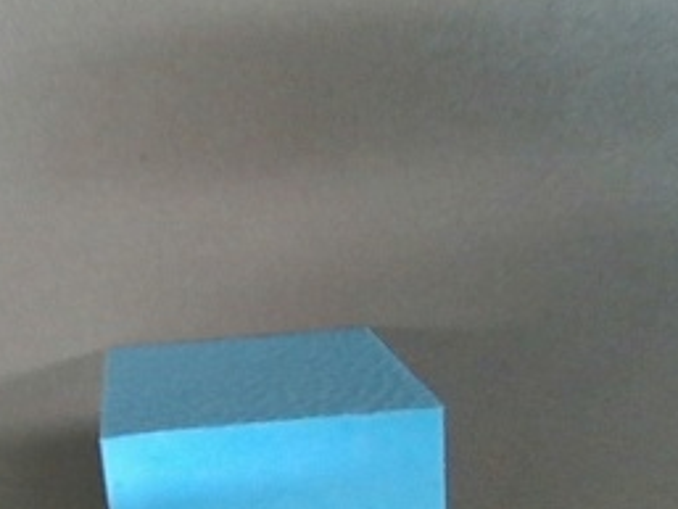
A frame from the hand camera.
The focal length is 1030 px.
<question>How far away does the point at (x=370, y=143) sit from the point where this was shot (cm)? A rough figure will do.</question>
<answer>23cm</answer>
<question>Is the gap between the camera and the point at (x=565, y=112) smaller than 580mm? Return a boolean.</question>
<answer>true</answer>
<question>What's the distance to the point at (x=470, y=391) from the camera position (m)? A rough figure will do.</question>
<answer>0.24m</answer>
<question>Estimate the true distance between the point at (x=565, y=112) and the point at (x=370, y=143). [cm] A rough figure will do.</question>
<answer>4cm</answer>
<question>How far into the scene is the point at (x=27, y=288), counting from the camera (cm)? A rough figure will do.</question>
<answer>22cm</answer>
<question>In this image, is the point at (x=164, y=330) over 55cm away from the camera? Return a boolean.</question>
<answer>false</answer>
